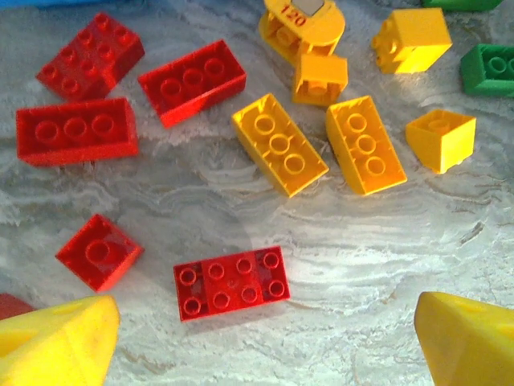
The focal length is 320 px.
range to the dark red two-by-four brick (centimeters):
18.1
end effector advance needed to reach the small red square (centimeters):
7.5
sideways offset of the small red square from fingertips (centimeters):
left by 9.3
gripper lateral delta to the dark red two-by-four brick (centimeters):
left by 1.9
